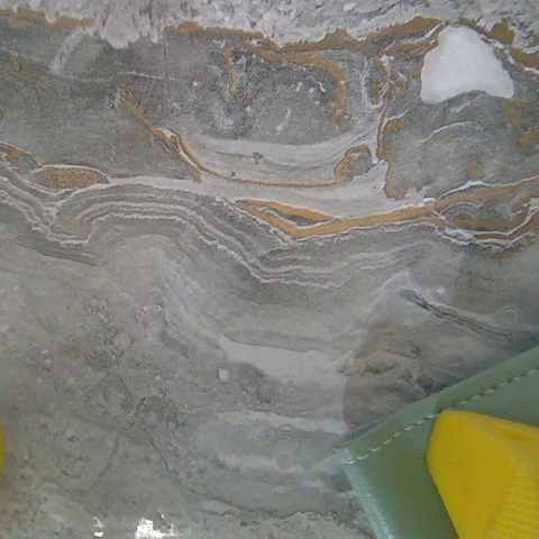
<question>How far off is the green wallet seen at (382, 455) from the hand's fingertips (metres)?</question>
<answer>about 0.035m</answer>
